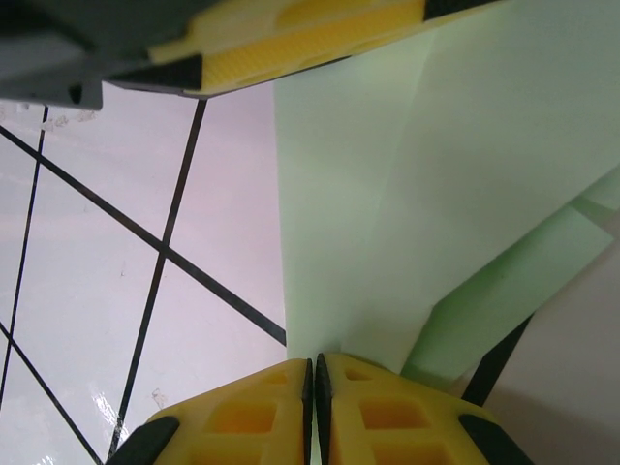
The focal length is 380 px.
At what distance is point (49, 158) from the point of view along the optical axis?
0.556 feet

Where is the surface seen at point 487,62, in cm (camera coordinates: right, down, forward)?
(3.2, -3.2, 6.9)

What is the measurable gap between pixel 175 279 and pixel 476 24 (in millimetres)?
106

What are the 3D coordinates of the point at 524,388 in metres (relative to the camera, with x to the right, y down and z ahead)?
(0.040, 0.029, 0.071)

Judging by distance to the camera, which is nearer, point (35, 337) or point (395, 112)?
point (395, 112)

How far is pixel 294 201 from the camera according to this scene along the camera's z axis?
0.319 feet

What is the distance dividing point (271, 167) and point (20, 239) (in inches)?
6.36

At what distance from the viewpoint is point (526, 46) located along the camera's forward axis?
0.07 metres

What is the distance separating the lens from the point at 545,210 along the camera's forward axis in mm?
66

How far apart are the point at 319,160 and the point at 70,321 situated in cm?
14.0

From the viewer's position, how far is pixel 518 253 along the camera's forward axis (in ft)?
0.23

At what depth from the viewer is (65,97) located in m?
0.06

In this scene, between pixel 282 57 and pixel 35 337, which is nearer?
pixel 282 57

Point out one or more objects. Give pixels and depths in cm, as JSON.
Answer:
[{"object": "sheet", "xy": [436, 174], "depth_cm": 7.6}]

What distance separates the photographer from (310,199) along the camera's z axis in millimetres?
94

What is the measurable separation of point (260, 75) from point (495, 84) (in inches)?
1.66

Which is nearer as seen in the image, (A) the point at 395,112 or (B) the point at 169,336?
(A) the point at 395,112

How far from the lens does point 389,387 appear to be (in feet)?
0.24
